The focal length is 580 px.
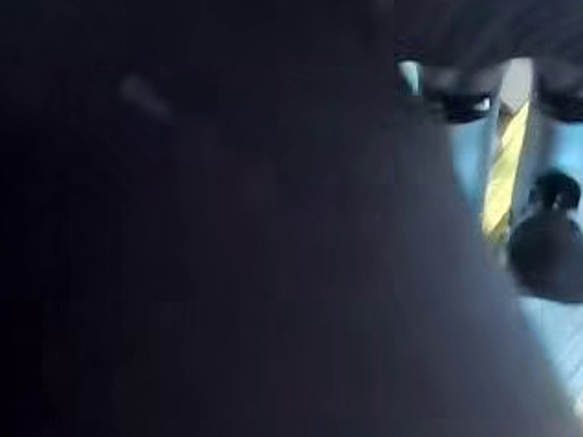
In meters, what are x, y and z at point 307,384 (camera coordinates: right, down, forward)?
(0.002, 0.018, 0.061)

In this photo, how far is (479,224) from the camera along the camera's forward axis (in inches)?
2.82

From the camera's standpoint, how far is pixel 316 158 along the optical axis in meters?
0.067

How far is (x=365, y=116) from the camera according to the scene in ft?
0.219

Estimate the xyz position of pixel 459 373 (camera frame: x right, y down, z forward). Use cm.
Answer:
(1.9, 1.7, 6.2)

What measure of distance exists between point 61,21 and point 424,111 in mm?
41

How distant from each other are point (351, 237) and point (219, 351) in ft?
0.068

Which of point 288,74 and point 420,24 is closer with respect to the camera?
point 288,74

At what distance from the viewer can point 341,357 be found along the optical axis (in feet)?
0.208

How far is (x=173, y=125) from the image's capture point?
0.209 ft

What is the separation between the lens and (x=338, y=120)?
2.60 inches

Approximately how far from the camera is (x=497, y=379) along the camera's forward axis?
60 millimetres

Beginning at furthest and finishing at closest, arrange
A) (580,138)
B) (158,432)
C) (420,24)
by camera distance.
1. (580,138)
2. (420,24)
3. (158,432)

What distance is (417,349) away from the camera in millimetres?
63

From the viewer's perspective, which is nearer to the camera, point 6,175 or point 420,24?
point 6,175

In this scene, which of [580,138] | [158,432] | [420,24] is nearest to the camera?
[158,432]

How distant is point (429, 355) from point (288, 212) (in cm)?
2.3

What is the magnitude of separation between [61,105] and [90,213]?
0.011m

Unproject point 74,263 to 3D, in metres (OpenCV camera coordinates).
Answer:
(-0.021, 0.005, 0.060)

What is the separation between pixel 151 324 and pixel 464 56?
0.226 feet

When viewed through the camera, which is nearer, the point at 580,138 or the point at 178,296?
the point at 178,296

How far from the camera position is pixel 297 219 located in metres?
0.068

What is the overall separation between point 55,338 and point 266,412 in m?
0.021
